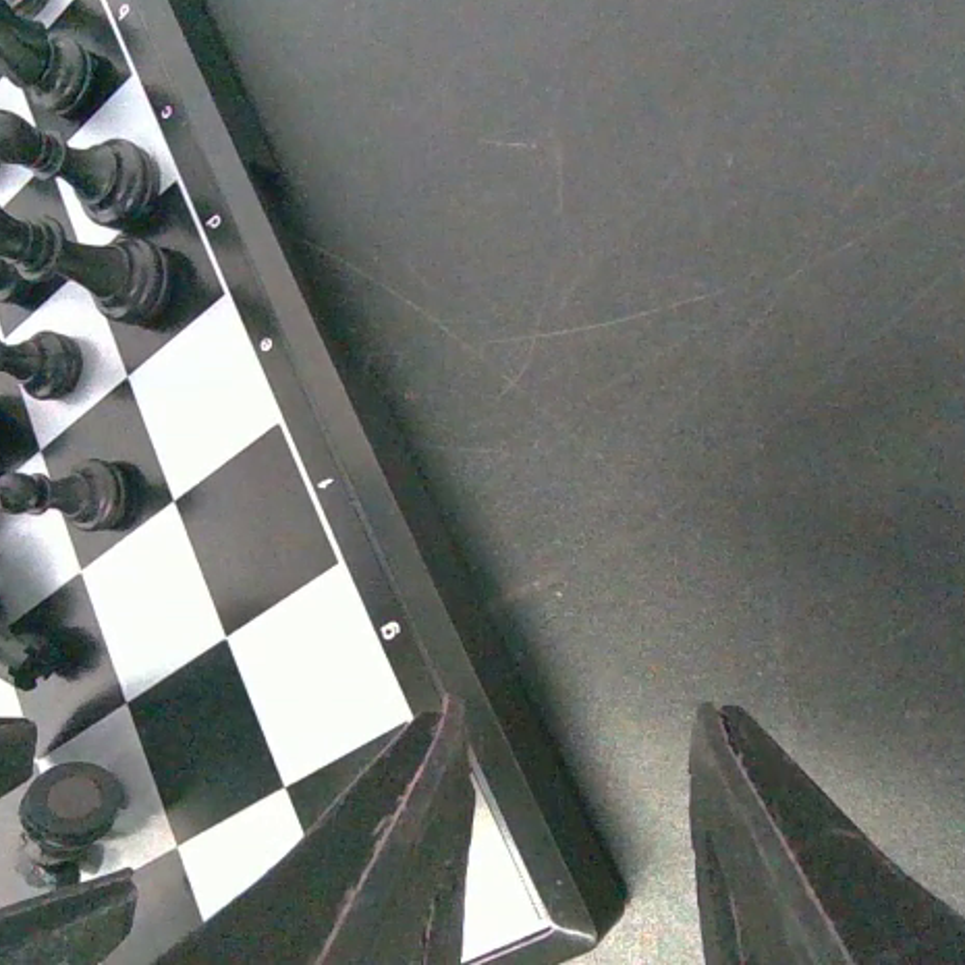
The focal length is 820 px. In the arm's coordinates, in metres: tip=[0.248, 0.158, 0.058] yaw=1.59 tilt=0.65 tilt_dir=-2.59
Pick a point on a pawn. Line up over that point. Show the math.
Pawn: pixel (46, 362)
Where the gripper would land: (683, 685)
Gap right in the image ≈ -0.136 m
Gap up in the image ≈ 0.067 m
Image right, in the arm's axes = (cos(yaw), sin(yaw)) = (cos(1.59), sin(1.59)) = (-0.019, 1.000)
Image up, in the arm's axes = (-sin(yaw), cos(yaw)) = (-1.000, -0.019)
Move = gap right · image right + gap up · image up = -0.136 · (-0.019, 1.000) + 0.067 · (-1.000, -0.019) = (-0.064, -0.137) m
New position = tip + move = (0.248, 0.158) + (-0.064, -0.137) = (0.184, 0.021) m
Distance to move = √((-0.064)² + (-0.137)²) = 0.151 m
Lined up before the move (within 0.02 m)? 0.151 ≥ 0.02, so no
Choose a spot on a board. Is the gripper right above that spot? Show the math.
Board: pixel (247, 638)
Where the gripper would land: (683, 685)
Gap right in the image ≈ -0.083 m
Gap up in the image ≈ 0.008 m
Image right, in the arm's axes = (cos(yaw), sin(yaw)) = (cos(1.59), sin(1.59)) = (-0.019, 1.000)
Image up, in the arm's axes = (-sin(yaw), cos(yaw)) = (-1.000, -0.019)
Move = gap right · image right + gap up · image up = -0.083 · (-0.019, 1.000) + 0.008 · (-1.000, -0.019) = (-0.006, -0.083) m
New position = tip + move = (0.248, 0.158) + (-0.006, -0.083) = (0.242, 0.075) m
Distance to move = √((-0.006)² + (-0.083)²) = 0.083 m
Lined up (within 0.02 m)? 0.083 ≥ 0.02, so no
